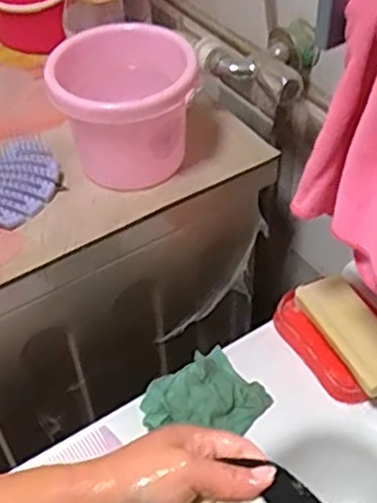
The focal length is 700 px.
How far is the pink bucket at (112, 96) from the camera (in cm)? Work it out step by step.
Edge pixels: (121, 23), (121, 191)
Real size ≈ 15.4 cm
Apparent size = 191 - 23 = 168 px
Distance from the camera = focal length * real size / apparent size = 700 * 15.4 / 168 = 64.2 cm
